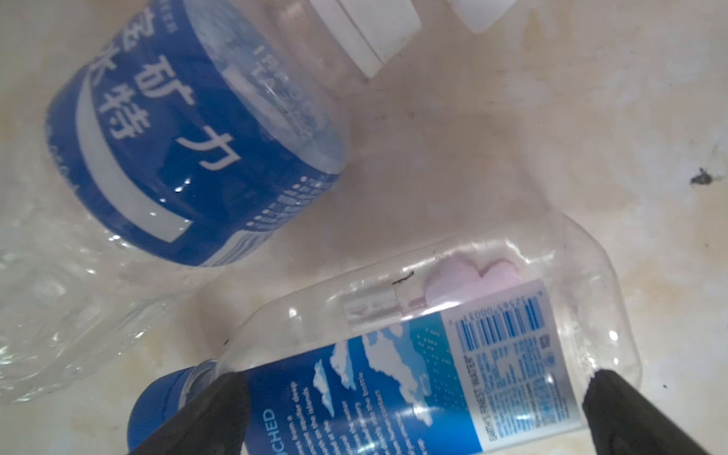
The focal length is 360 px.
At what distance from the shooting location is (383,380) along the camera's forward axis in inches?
3.71

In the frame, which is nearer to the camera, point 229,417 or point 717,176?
point 229,417

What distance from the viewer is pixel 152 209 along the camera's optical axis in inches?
3.63

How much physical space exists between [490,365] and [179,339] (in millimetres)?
144

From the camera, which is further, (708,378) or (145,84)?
(708,378)

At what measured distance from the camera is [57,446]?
206 mm

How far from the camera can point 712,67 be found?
0.356 feet

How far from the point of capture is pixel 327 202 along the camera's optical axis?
0.492ft

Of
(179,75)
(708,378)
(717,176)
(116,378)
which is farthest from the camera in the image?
(116,378)

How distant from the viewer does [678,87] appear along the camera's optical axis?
0.369ft

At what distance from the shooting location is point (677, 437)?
0.213ft

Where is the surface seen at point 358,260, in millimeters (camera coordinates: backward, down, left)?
(-154, 12, 1)

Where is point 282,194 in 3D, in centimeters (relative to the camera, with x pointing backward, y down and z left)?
(-9.8, -0.9, 2.0)

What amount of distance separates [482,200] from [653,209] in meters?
0.066

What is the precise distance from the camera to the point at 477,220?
140mm

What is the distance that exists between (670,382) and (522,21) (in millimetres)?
152

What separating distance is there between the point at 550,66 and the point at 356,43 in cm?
7.6
